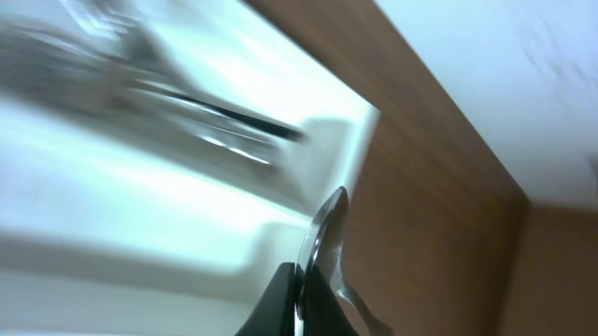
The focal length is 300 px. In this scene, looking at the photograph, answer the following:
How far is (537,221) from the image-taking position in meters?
0.666

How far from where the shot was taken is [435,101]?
0.436 meters

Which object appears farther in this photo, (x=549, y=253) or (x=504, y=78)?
(x=549, y=253)

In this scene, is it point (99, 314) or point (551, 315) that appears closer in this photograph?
point (99, 314)

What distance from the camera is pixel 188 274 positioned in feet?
0.780

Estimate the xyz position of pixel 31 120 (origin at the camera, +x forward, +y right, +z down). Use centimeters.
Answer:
(17.7, -15.7, -2.7)

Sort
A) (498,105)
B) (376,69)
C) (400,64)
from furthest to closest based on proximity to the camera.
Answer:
(498,105) > (400,64) > (376,69)

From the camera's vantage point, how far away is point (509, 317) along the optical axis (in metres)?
0.628

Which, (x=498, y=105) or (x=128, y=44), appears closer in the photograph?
(x=128, y=44)

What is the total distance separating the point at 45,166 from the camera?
184 mm

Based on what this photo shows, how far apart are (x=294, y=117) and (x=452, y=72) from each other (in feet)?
0.848

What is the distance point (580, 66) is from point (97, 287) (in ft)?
1.630

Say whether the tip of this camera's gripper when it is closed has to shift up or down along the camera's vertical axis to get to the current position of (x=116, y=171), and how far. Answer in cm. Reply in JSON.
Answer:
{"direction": "up", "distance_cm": 3.2}

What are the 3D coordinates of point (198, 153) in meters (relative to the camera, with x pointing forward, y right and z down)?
(0.236, -0.076, -0.011)

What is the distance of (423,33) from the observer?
1.205ft

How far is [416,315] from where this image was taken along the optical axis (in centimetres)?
43.1

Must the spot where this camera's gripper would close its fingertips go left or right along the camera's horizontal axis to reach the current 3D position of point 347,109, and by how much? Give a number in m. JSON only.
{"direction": "right", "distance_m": 0.045}

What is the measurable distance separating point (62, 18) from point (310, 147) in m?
0.202

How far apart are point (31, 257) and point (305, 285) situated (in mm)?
195

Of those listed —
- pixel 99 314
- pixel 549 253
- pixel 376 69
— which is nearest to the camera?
pixel 99 314

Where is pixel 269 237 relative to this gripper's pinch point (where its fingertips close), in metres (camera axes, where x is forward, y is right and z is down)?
(0.185, -0.025, 0.030)

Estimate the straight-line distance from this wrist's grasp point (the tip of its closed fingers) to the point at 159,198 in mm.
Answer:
164

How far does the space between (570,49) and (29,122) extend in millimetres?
473

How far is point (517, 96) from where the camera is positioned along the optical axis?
15.92 inches

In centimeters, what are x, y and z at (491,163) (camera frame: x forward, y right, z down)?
(55.4, 36.0, -0.6)

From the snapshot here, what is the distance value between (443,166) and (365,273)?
211 millimetres

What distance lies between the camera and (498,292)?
60.2cm
